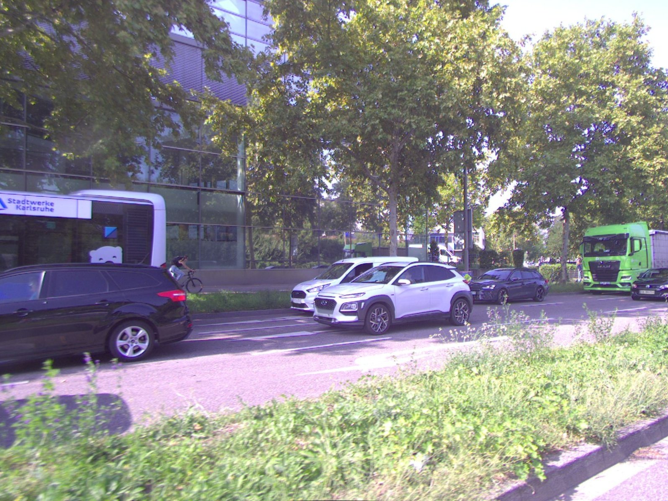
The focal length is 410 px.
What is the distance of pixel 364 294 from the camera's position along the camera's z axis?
858cm

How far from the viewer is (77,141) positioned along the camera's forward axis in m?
14.1

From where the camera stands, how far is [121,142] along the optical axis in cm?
1158

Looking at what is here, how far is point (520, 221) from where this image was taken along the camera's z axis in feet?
90.2

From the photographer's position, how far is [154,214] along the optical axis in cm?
910

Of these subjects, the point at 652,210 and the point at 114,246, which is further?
the point at 652,210

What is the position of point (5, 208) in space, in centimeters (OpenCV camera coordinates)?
(-612, -74, 772)

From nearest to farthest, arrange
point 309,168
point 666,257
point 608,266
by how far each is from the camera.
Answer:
1. point 309,168
2. point 608,266
3. point 666,257

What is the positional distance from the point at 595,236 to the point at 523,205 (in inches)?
176

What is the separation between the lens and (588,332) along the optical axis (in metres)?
6.32

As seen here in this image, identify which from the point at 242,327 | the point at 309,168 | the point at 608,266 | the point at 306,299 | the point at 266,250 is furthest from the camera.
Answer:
the point at 266,250

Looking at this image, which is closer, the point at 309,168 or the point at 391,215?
the point at 309,168

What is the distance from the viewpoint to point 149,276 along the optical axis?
6.55 meters

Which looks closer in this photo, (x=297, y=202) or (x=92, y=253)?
(x=92, y=253)

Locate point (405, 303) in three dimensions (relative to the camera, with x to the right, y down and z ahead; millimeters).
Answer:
(1597, 1147, 9159)

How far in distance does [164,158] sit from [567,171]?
82.1ft

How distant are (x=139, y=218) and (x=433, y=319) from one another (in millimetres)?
7538

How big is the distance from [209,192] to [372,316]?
23.2 metres

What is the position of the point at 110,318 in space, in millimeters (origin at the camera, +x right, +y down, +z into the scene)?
(-3286, 958, 6062)

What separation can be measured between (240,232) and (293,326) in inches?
633

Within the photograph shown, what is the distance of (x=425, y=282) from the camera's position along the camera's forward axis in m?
9.64

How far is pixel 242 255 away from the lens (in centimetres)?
2445

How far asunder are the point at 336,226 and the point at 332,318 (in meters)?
32.0
